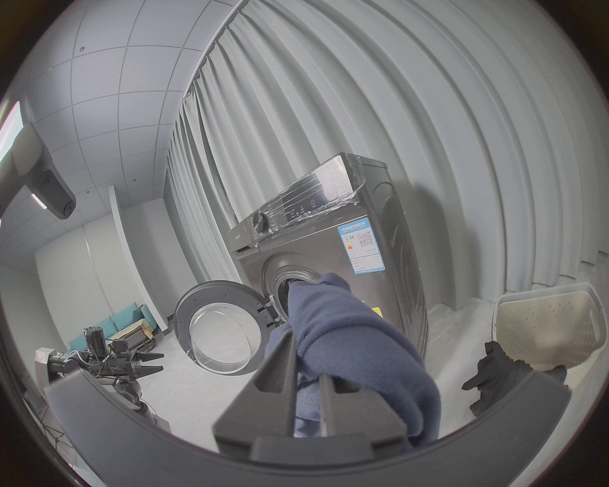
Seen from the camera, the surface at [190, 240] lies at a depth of 2271 millimetres.
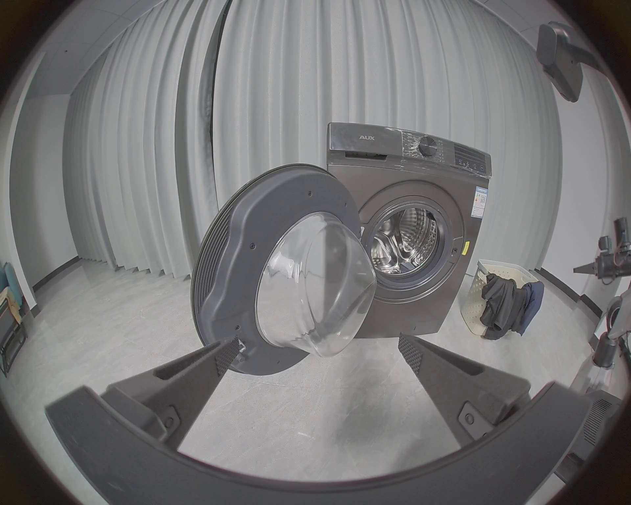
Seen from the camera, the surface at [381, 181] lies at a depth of 461 millimetres.
